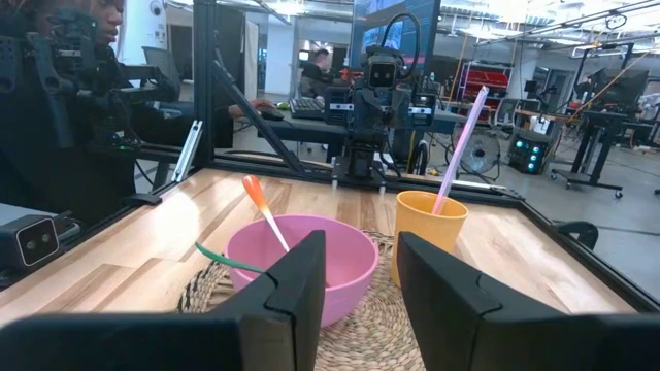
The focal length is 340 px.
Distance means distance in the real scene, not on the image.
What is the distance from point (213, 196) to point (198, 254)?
20.8 centimetres

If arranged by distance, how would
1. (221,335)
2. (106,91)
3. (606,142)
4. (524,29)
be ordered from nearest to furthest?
(221,335)
(106,91)
(606,142)
(524,29)

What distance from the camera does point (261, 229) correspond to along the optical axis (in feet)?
1.228

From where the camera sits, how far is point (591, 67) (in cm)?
468.3

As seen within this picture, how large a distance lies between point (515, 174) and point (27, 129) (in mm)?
4974

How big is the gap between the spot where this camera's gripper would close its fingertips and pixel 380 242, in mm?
424

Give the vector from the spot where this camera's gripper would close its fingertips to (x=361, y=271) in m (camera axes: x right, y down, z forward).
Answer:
(0.023, 0.067, 0.236)

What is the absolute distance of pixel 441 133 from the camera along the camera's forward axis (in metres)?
1.176

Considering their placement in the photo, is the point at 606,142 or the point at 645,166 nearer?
the point at 606,142

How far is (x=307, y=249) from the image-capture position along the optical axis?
0.090m

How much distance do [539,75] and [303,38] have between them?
3449mm

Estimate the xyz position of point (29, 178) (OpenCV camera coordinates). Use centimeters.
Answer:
(-57.1, -1.7, 63.6)

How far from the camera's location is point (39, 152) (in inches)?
25.81

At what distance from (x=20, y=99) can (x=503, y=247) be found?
917 millimetres

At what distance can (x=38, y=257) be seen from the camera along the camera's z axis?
0.364 meters

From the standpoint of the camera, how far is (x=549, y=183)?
4.315 meters

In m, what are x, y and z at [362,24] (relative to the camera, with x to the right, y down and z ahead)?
(0.129, -0.629, 1.289)

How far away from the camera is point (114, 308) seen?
322 mm

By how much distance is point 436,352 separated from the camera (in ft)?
0.253

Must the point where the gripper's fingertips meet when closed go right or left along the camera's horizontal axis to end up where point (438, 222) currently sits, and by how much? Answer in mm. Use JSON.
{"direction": "right", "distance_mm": 110}

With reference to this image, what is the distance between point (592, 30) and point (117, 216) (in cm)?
627.0

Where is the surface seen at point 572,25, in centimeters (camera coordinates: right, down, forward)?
(344.9, -229.9, 471.8)

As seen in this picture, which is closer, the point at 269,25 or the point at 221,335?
the point at 221,335

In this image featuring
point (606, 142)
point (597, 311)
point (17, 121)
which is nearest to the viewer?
point (597, 311)

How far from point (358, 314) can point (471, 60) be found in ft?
17.459

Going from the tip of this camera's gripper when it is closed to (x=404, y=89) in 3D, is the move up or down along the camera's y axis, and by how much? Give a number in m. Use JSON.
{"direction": "up", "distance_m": 0.186}

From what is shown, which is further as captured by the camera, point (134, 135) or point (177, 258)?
point (134, 135)
